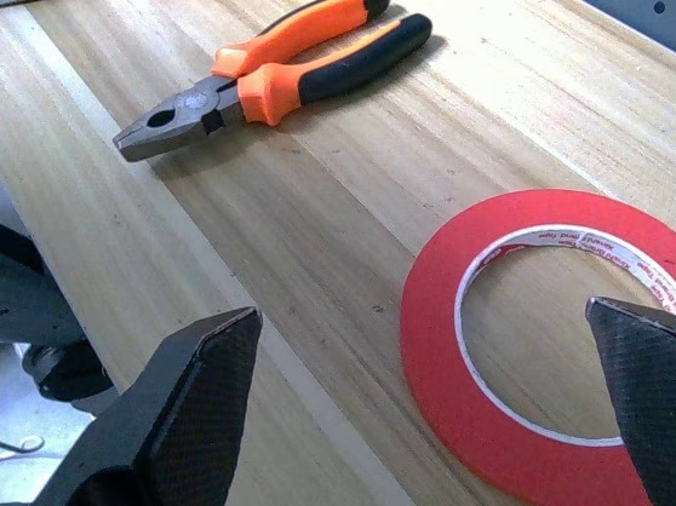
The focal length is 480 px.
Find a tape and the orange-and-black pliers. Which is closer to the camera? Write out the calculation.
Tape: pixel (563, 472), depth ≈ 14.0 cm
Orange-and-black pliers: pixel (248, 87), depth ≈ 20.9 cm
Depths: 14.0 < 20.9
Closer: tape
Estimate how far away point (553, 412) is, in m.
0.15
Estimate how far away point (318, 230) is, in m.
0.20
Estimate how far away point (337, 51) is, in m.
0.25
